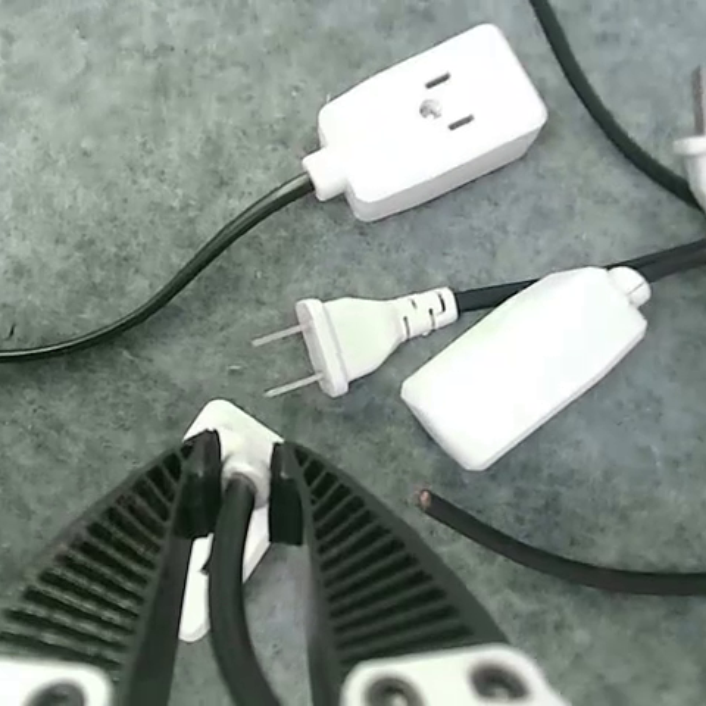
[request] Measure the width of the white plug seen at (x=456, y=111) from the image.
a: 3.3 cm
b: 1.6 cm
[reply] a
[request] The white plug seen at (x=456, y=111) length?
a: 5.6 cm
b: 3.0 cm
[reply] a
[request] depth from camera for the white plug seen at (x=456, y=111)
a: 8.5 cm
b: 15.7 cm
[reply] b
